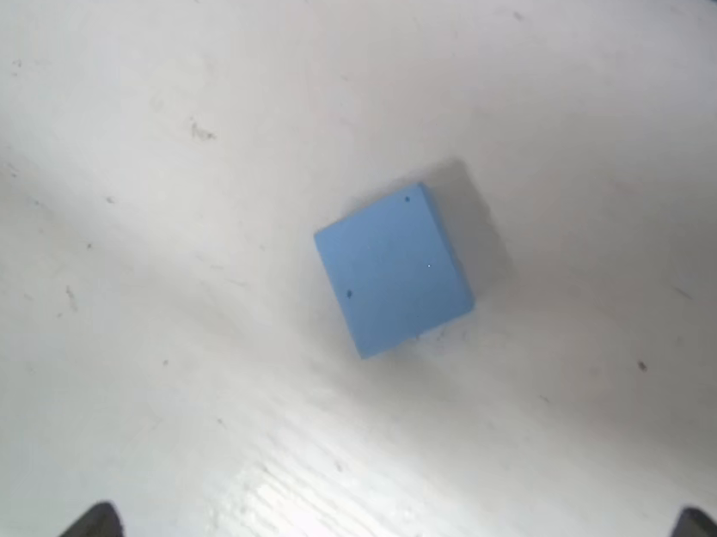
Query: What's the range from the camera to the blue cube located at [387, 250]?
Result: Around 13.1 centimetres
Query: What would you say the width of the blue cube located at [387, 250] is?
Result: Around 2.8 centimetres
